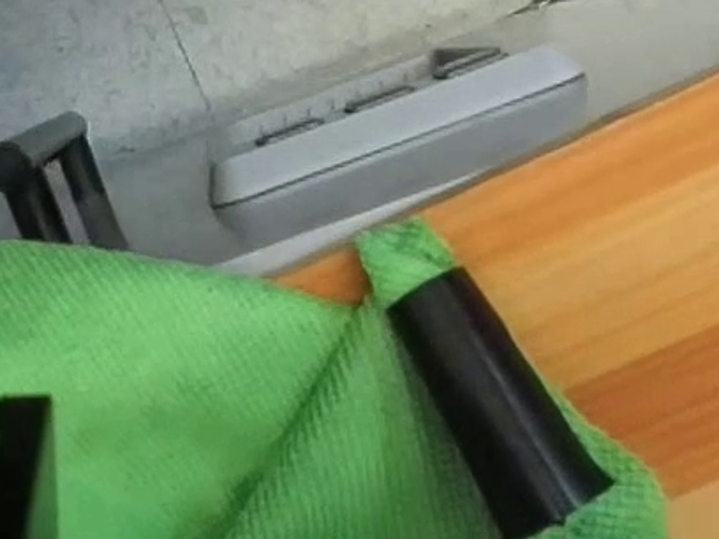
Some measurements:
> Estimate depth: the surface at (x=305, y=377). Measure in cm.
27.1 cm.
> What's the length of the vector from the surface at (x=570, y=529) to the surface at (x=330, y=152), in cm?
16.1 cm.
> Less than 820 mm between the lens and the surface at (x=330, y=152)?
Yes.
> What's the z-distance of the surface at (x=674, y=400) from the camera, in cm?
28.3 cm.
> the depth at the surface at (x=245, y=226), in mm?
386 mm.
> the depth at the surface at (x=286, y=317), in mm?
271 mm.
